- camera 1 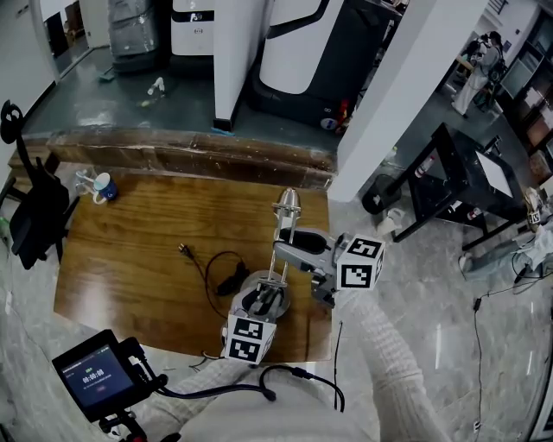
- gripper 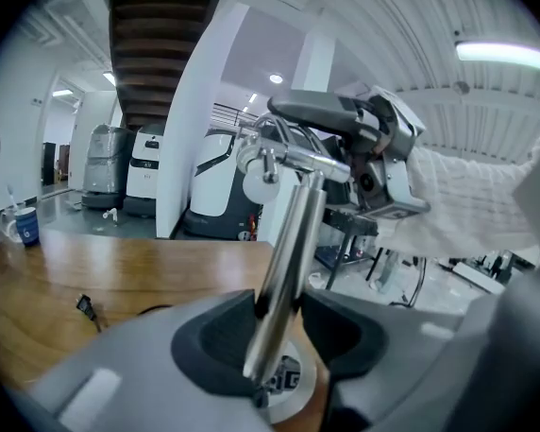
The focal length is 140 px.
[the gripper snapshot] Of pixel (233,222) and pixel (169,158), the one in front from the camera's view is pixel (169,158).
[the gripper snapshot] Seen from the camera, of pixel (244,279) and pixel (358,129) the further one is pixel (244,279).
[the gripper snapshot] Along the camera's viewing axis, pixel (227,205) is 125.7 centimeters out.
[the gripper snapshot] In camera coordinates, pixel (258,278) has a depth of 32.5 centimeters.
